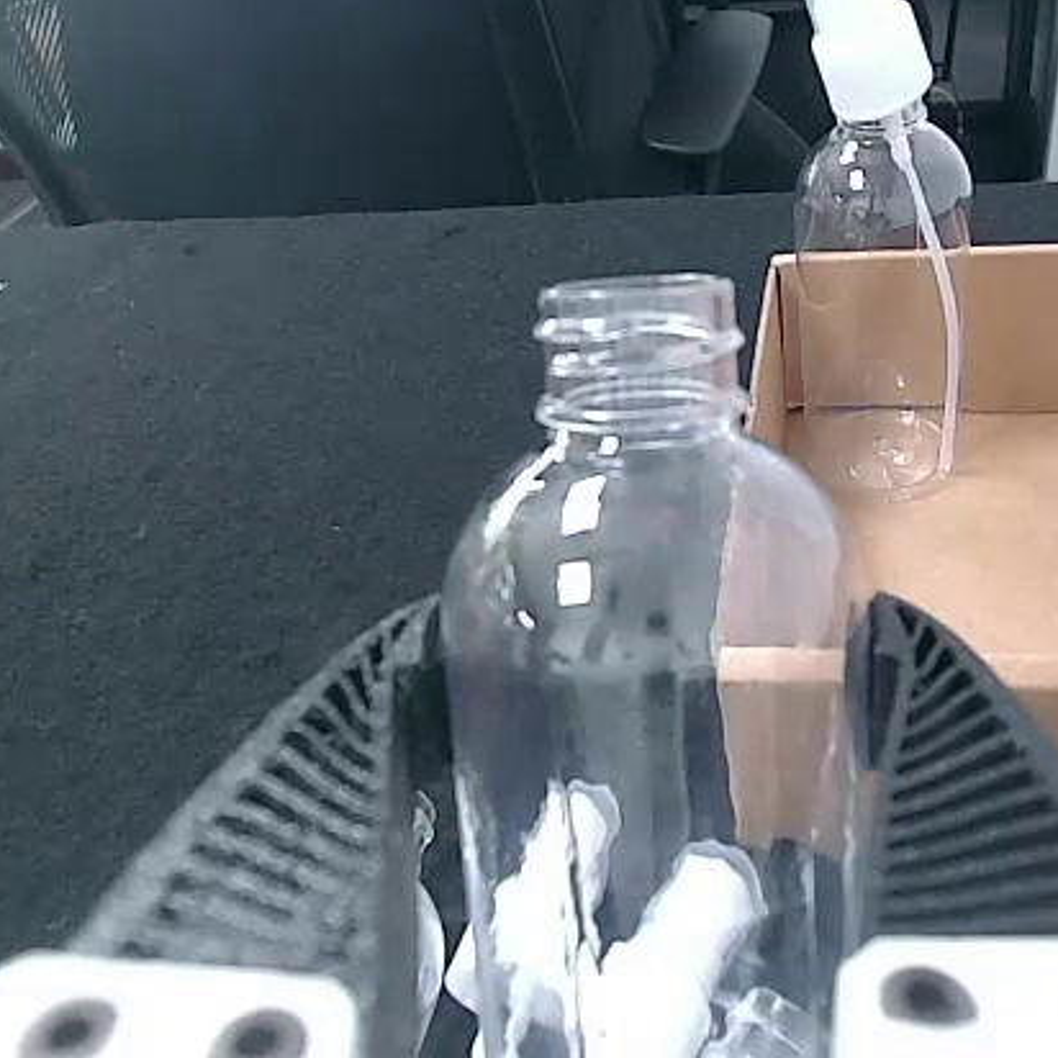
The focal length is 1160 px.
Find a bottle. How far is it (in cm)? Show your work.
Position in the image: (887, 178)
Edges: (796, 199), (968, 195)
Size in pixels = √((968 - 796)² + (199 - 195)²) = 172 px
Real size ≈ 4.2 cm
Distance = focal length × real size / size in pixels = 1160 × 4.2 / 172 = 28.3 cm
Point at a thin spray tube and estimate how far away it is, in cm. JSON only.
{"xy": [892, 121], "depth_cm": 27.0}
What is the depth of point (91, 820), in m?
0.275
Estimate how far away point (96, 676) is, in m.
0.316
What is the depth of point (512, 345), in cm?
41.8
